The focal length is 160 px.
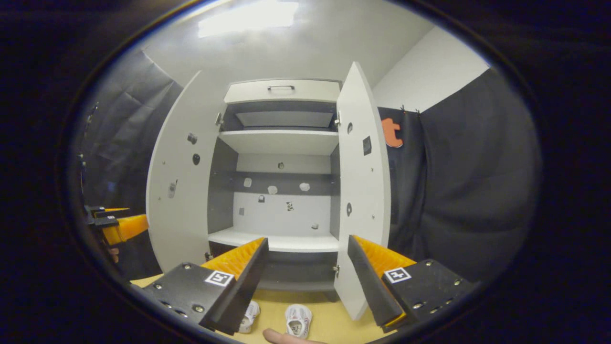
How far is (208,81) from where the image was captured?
36.4 centimetres

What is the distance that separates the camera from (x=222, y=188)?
2.059 ft

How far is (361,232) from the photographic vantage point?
12.00 inches

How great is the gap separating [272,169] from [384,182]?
0.64 m

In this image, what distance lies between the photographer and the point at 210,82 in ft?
1.24

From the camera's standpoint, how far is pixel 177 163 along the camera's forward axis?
307 mm

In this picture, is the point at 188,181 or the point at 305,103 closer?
the point at 188,181

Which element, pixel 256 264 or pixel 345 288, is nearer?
pixel 256 264

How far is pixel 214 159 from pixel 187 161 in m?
0.18

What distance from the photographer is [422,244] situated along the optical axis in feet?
2.76

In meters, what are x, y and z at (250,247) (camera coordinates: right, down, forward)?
(-0.052, 0.076, 0.122)

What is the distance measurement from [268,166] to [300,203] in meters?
0.28

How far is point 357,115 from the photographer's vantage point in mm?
352

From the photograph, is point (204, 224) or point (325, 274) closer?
point (204, 224)

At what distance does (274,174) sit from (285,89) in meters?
0.48

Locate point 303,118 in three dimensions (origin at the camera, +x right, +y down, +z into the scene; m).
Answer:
(-0.013, -0.330, 0.737)

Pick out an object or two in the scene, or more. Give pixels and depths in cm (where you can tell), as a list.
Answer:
- cabinet (281,91): 59.4 cm
- floor (329,320)

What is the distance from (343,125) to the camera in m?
0.48
